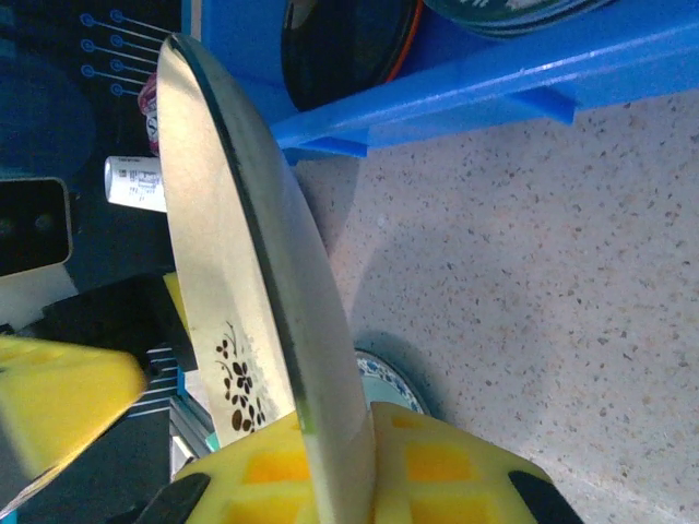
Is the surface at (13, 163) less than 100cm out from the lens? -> Yes.
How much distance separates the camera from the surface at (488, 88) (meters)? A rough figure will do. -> Close to 0.14m.
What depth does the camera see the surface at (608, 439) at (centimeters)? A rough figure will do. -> About 20cm.
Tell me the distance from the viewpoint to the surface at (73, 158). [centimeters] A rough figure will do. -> The depth is 64cm.
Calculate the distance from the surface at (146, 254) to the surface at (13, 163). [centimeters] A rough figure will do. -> I'd say 22cm.
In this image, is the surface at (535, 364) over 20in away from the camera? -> No.
